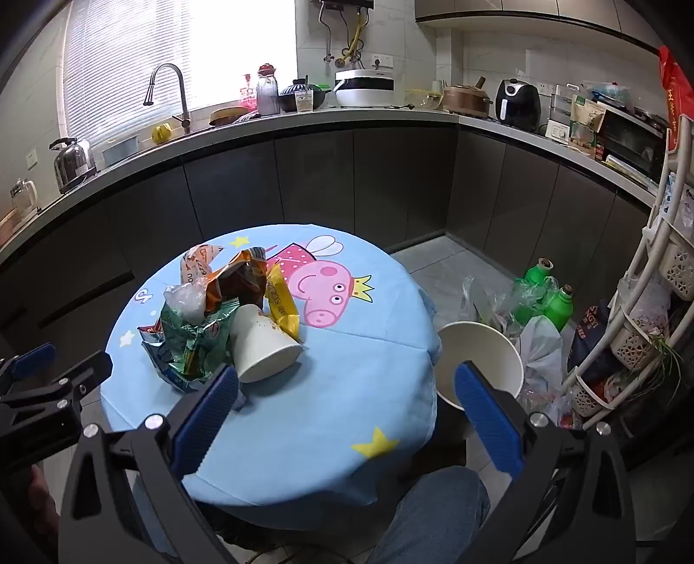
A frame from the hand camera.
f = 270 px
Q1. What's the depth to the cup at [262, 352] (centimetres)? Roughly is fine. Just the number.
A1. 28

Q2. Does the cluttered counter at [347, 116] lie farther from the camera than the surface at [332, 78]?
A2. No

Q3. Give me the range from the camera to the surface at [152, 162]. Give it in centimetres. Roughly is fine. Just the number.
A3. 64

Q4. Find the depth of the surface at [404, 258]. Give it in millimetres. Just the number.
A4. 1501

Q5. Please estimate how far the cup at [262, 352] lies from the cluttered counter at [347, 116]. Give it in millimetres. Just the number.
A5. 1003

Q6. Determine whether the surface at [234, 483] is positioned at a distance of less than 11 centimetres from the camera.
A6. No

